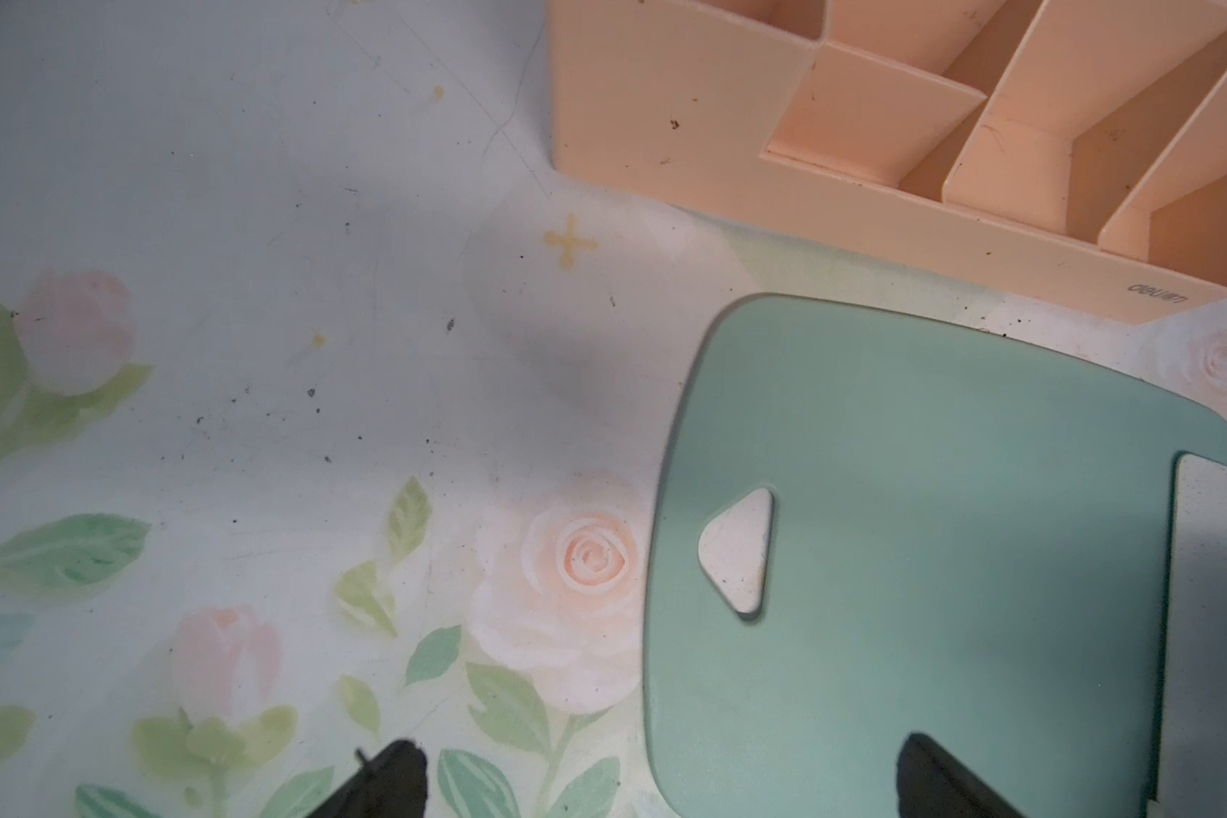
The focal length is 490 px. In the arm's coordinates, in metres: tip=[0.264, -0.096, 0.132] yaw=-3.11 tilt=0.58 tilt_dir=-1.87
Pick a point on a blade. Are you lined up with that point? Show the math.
Blade: pixel (1204, 606)
Spot straight below the gripper: (608, 591)
Gap right in the picture ≈ 0.335 m
Gap up in the picture ≈ -0.023 m
Picture right, in the arm's axes = (cos(yaw), sin(yaw)) = (cos(-3.11), sin(-3.11)) = (-1.000, -0.032)
Picture up, in the arm's axes = (-sin(yaw), cos(yaw)) = (0.032, -1.000)
Move = gap right * picture right + gap up * picture up = 0.335 * (-1.000, -0.032) + (-0.023) * (0.032, -1.000) = (-0.336, 0.012) m
New position = tip + move = (0.264, -0.096) + (-0.336, 0.012) = (-0.072, -0.084) m
Length of the move = sqrt((-0.336)^2 + 0.012^2) = 0.336 m
Lined up (within 0.02 m)? 0.336 >= 0.02, so no
